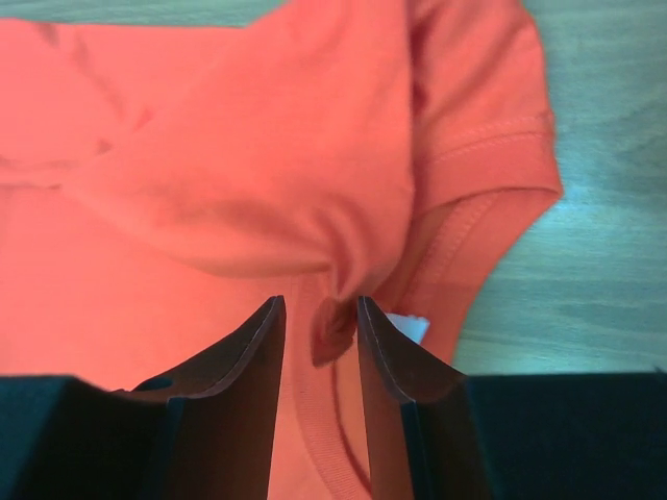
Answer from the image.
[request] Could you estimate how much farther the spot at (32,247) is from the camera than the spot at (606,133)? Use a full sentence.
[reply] The additional distance from the camera to the spot at (32,247), beyond the spot at (606,133), is 3.8 inches.
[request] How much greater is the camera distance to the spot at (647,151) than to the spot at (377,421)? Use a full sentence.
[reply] In this image, the spot at (647,151) is behind the spot at (377,421) by roughly 3.1 inches.
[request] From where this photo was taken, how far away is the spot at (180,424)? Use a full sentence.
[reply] The spot at (180,424) has a depth from the camera of 2.0 inches.
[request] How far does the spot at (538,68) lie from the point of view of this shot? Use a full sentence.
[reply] The spot at (538,68) appears at a camera distance of 6.1 inches.
